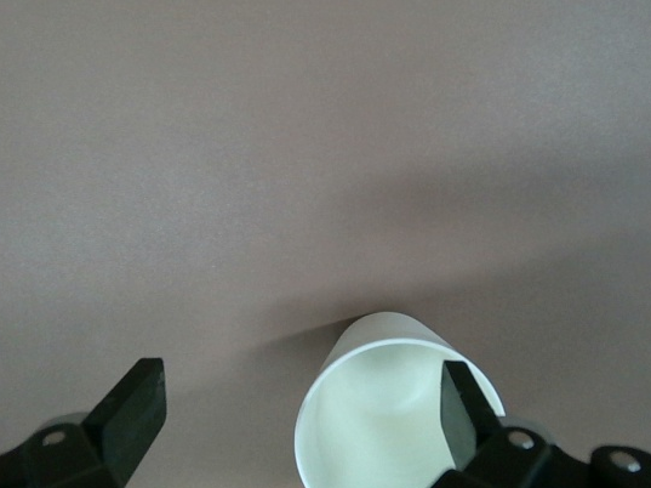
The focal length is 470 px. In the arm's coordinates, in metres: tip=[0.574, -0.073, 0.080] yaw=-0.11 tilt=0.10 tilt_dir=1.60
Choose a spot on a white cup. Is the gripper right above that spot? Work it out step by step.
White cup: pixel (367, 437)
Going straight down, the gripper lands at: (316, 327)
Error right in the image ~ 0.026 m
Error up in the image ~ -0.050 m
Image right, in the arm's axes = (cos(yaw), sin(yaw)) = (cos(-0.11), sin(-0.11)) = (0.994, -0.110)
Image up, in the arm's axes = (-sin(yaw), cos(yaw)) = (0.110, 0.994)
Move = error right * image right + error up * image up = 0.026 * (0.994, -0.110) + (-0.050) * (0.110, 0.994) = (0.020, -0.053) m
Goal = tip + move = (0.574, -0.073) + (0.020, -0.053) = (0.594, -0.126) m
Distance to move = sqrt(0.020**2 + (-0.053)**2) = 0.057 m
Lined up (within 0.02 m)? 0.057 >= 0.02, so no
